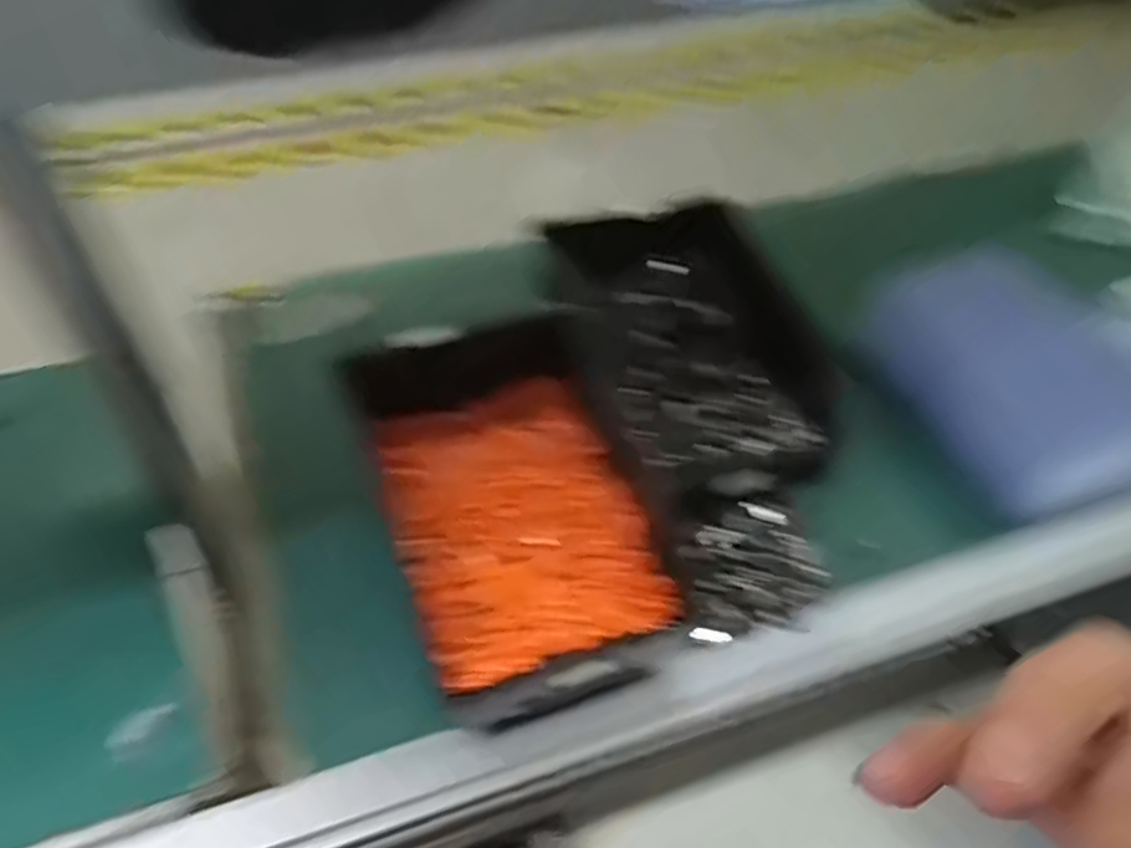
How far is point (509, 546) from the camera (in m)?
0.462
